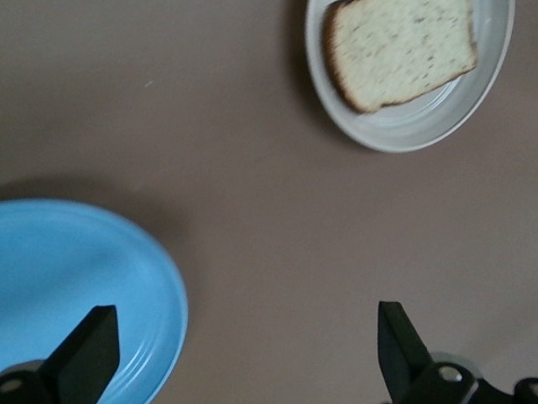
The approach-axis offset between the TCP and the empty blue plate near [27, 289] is 0.11 m.
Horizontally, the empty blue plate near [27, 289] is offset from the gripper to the left.
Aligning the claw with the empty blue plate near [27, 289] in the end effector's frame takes 0.15 m left and 0.04 m down.
